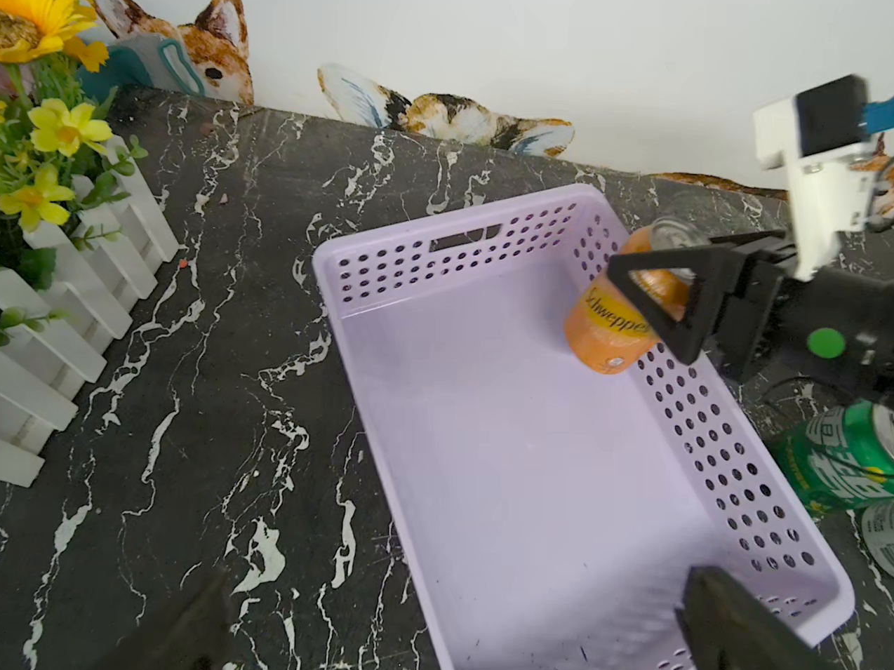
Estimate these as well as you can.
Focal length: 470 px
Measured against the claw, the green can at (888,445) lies right.
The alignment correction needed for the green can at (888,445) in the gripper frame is 28.0 cm to the right and 11.8 cm down.
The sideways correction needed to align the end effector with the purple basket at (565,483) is 8.1 cm to the right.
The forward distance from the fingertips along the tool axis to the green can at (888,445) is 18.1 cm.
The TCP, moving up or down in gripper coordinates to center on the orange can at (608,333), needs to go 8.6 cm down.
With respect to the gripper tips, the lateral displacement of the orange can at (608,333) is 11.3 cm to the right.
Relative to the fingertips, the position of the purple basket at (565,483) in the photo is higher.
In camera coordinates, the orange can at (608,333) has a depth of 37.2 cm.
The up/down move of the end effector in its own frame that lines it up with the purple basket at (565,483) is 18.6 cm down.
